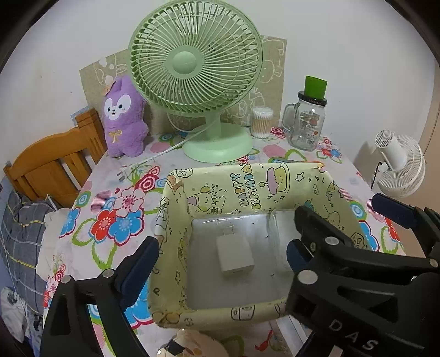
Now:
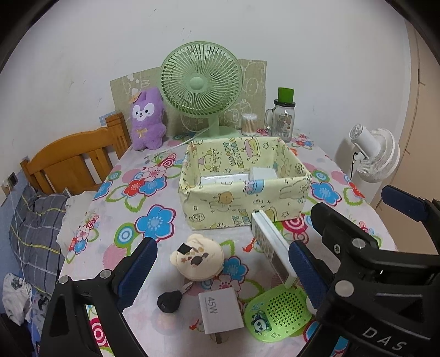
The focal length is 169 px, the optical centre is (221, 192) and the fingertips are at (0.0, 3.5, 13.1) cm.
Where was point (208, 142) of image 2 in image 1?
[203, 172]
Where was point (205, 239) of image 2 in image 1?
[202, 336]
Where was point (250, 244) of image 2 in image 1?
[266, 341]
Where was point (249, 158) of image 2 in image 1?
[272, 195]
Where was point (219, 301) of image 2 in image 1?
out of view
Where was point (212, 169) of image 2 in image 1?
[210, 210]
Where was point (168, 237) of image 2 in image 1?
[150, 322]
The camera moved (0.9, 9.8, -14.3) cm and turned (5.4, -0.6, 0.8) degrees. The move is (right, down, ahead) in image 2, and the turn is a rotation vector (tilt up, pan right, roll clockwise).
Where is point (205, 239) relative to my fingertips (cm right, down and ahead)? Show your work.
In image 1: (202, 336)
Lens distortion: too large to triangulate
Depth by eye: about 26.2 cm
Right of the camera: about -2.6 cm
Down from the camera: about 7.6 cm
From the fingertips = (right, down, depth) - fingertips = (-2.6, 7.6, 26.2) - (0.0, 3.5, 13.1) = (-2.6, 4.1, 13.1) cm
Would closing now pinch that exact spot? no
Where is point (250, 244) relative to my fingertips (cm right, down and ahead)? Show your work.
In image 1: (266, 341)
Lens distortion: too large to triangulate
Depth by eye: about 26.0 cm
Right of the camera: about 4.7 cm
Down from the camera: about 8.4 cm
From the fingertips = (right, down, depth) - fingertips = (4.7, 8.4, 26.0) - (0.0, 3.5, 13.1) = (4.7, 4.9, 12.9) cm
Would closing now pinch that exact spot? no
